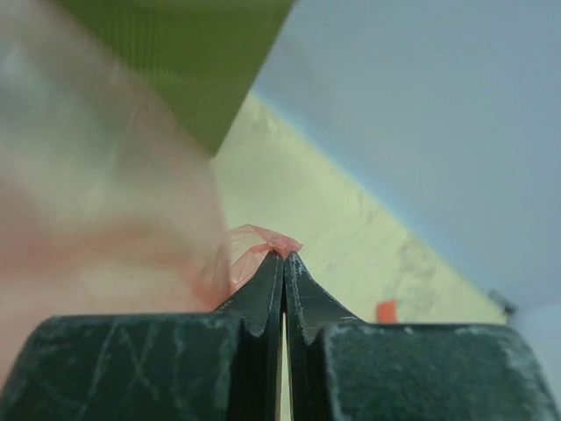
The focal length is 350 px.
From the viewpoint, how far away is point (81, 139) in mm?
272

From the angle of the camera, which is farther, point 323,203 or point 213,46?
point 323,203

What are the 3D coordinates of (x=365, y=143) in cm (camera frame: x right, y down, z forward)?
(14.1, -13.2, 62.7)

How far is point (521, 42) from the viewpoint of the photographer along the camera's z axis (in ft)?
1.368

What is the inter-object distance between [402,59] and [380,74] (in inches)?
1.57

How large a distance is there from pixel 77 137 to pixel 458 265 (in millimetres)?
653

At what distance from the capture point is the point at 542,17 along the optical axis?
39.4 centimetres

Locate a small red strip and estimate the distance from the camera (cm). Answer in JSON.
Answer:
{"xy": [387, 310], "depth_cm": 53.0}

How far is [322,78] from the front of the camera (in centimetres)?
59.1

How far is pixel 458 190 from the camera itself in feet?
1.921

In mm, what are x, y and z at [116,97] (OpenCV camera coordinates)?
(-135, -93, 270)

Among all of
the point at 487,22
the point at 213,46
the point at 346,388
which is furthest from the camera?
the point at 487,22

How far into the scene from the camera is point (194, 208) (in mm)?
336

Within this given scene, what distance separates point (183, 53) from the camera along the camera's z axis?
0.998 ft

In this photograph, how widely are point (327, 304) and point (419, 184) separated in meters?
0.583

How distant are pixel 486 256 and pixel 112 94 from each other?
65.3 centimetres

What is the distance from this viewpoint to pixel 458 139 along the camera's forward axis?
532 mm

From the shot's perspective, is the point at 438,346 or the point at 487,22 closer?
the point at 438,346
